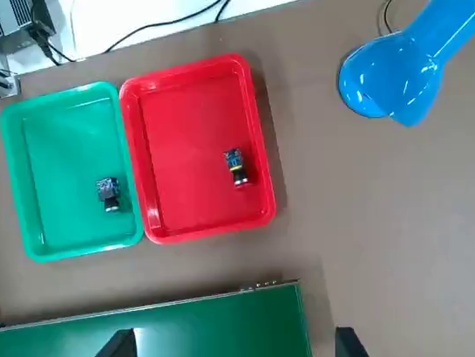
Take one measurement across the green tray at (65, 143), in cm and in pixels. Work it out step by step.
Actual size ≈ 33.1 cm
Edges: (55, 93), (86, 253)
Apparent size = √((86 − 55)² + (253 − 93)²) = 163 px
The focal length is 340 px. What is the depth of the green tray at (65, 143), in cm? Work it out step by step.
Distance from the camera = focal length × actual size ÷ apparent size = 340 × 33.1 ÷ 163 = 69.0 cm
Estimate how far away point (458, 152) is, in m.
0.627
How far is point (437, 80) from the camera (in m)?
0.355
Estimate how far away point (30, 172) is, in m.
0.715
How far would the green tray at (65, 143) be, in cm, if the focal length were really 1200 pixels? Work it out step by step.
Distance from the camera = focal length × actual size ÷ apparent size = 1200 × 33.1 ÷ 163 = 243.7 cm
